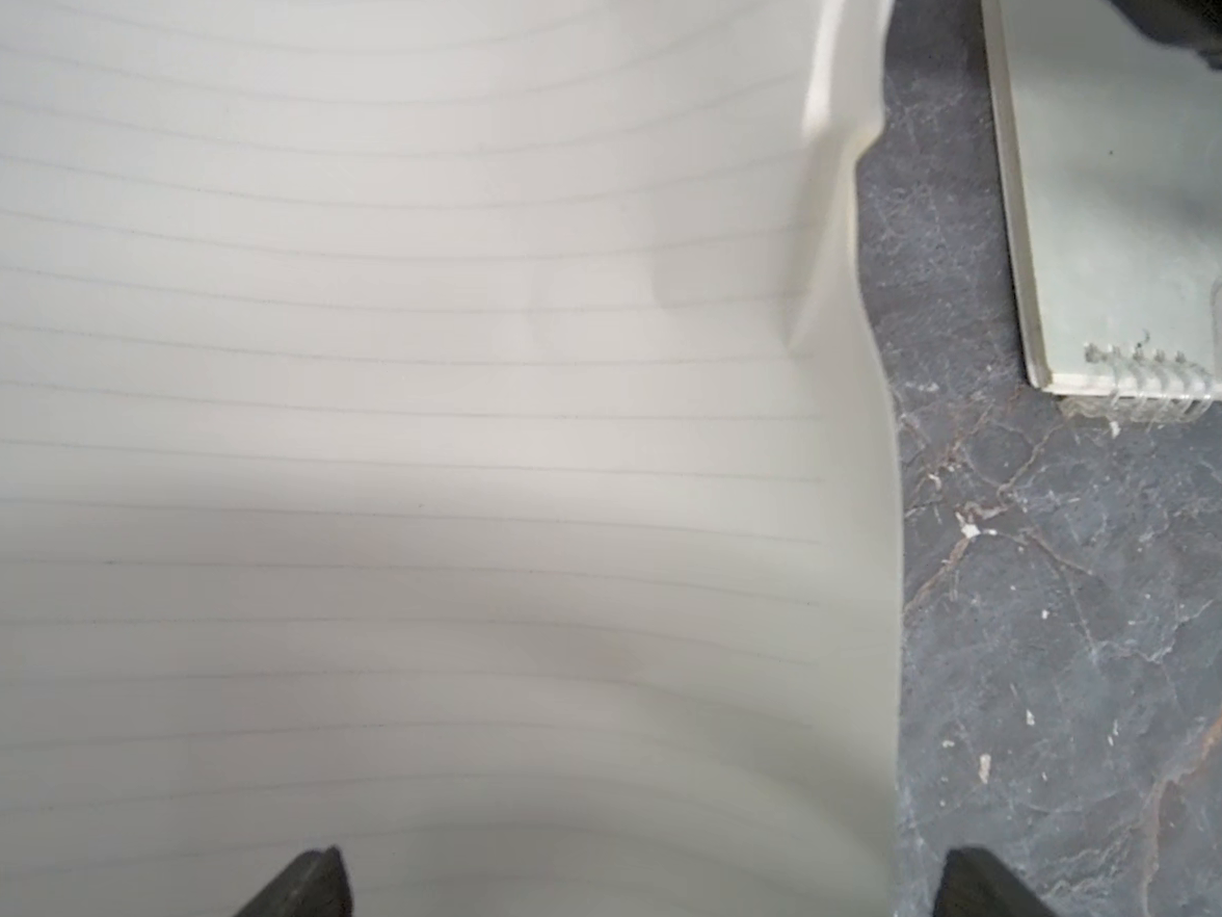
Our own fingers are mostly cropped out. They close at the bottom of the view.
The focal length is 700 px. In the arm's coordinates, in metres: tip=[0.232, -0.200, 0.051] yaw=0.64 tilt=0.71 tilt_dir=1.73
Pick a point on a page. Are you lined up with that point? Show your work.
Page: at (263, 452)
Going straight down, the gripper lands at: (552, 822)
Offset right in the image ≈ -0.053 m
Offset up in the image ≈ 0.063 m
Image right, in the arm's axes = (cos(yaw), sin(yaw)) = (cos(0.64), sin(0.64)) = (0.802, 0.597)
Image up, in the arm's axes = (-sin(yaw), cos(yaw)) = (-0.597, 0.802)
Move = offset right × image right + offset up × image up = -0.053 × (0.802, 0.597) + 0.063 × (-0.597, 0.802) = (-0.080, 0.019) m
Goal = tip + move = (0.232, -0.200) + (-0.080, 0.019) = (0.152, -0.181) m
Distance to move = √((-0.080)² + 0.019²) = 0.082 m
Lined up (within 0.02 m)? 0.082 ≥ 0.02, so no
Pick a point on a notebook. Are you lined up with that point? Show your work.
Notebook: at (1219, 227)
Going straight down, the gripper lands at: (552, 822)
Offset right in the image ≈ 0.211 m
Offset up in the image ≈ 0.150 m
Image right, in the arm's axes = (cos(yaw), sin(yaw)) = (cos(0.64), sin(0.64)) = (0.802, 0.597)
Image up, in the arm's axes = (-sin(yaw), cos(yaw)) = (-0.597, 0.802)
Move = offset right × image right + offset up × image up = 0.211 × (0.802, 0.597) + 0.150 × (-0.597, 0.802) = (0.080, 0.246) m
Goal = tip + move = (0.232, -0.200) + (0.080, 0.246) = (0.312, 0.046) m
Distance to move = √(0.080² + 0.246²) = 0.259 m
Lined up (within 0.02 m)? 0.259 ≥ 0.02, so no
